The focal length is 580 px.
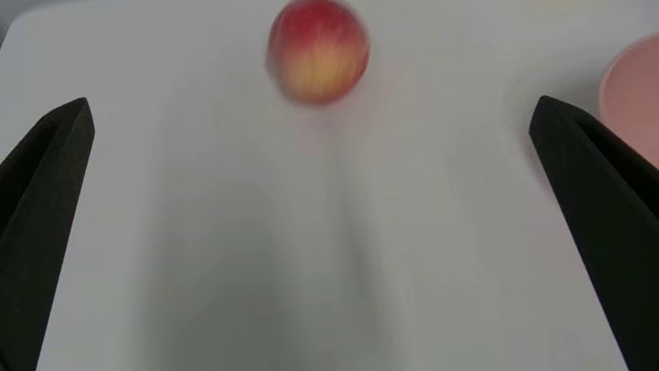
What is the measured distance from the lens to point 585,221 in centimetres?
10.6

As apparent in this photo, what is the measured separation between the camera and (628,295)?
95 mm

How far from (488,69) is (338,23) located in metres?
0.12

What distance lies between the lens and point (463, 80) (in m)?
0.43

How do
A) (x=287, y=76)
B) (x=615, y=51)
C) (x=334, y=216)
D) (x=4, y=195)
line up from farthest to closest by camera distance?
(x=615, y=51) > (x=287, y=76) > (x=334, y=216) > (x=4, y=195)

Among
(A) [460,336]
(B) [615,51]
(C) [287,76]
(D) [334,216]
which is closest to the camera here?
(A) [460,336]

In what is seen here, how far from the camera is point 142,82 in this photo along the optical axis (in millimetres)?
462

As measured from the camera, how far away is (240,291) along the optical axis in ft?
1.11

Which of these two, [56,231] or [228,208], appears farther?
[228,208]

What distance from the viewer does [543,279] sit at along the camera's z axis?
329 millimetres

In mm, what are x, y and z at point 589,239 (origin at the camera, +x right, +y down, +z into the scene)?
(44, 9, 105)

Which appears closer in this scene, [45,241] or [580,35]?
[45,241]

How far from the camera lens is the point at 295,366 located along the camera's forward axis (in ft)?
1.01

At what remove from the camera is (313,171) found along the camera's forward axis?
1.276ft

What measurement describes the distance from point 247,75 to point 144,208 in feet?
0.46

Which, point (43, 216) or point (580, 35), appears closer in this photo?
point (43, 216)

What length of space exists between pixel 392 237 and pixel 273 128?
124 millimetres

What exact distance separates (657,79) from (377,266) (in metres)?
0.19

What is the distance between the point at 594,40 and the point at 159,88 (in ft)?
1.10

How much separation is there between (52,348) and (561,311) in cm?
27.6

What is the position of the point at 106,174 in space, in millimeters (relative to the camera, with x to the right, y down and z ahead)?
(-159, -8, 401)

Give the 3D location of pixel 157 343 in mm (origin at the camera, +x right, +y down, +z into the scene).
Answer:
(-96, 87, 320)

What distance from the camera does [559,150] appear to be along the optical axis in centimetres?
11.5
